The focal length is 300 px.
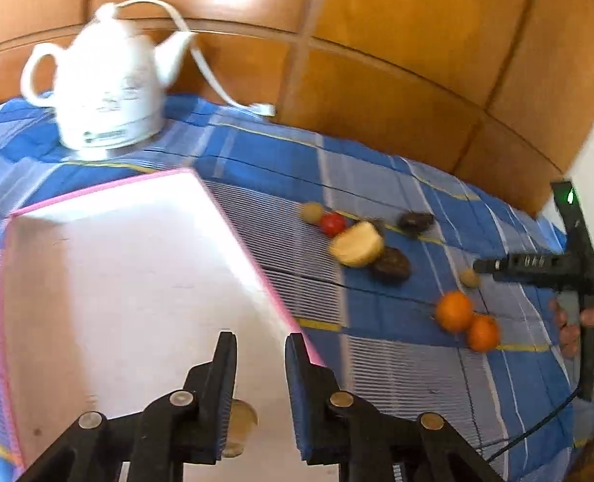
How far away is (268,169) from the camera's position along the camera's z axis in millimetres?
365

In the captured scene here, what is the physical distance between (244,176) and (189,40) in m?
0.20

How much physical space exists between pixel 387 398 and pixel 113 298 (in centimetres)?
22.1

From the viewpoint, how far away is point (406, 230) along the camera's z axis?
362 mm

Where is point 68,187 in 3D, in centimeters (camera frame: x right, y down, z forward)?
(-24.5, -6.5, 25.4)

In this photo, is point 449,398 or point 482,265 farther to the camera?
point 482,265

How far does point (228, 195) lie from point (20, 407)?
27.2 cm

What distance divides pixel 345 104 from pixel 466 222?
0.29 meters

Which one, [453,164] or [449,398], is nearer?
[449,398]

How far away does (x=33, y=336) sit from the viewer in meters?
0.14

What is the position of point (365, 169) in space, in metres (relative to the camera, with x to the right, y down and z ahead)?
(0.109, -0.111, 0.452)

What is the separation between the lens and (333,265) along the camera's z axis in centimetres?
28.4

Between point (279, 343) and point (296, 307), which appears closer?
point (279, 343)

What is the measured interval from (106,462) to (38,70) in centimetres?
69.2

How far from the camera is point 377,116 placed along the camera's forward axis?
0.51 m

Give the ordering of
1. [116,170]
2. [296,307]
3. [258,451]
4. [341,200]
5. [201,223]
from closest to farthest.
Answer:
[258,451], [296,307], [201,223], [116,170], [341,200]

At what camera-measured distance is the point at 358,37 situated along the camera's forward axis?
0.41m

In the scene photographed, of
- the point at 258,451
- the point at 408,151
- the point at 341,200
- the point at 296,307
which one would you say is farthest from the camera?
the point at 408,151

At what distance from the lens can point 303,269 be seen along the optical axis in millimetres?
268

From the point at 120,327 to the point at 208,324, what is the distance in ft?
0.21

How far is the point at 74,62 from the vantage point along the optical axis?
22.7cm

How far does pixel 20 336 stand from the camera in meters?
0.14

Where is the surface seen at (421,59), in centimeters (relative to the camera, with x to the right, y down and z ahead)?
(22.7, -32.0, 42.5)
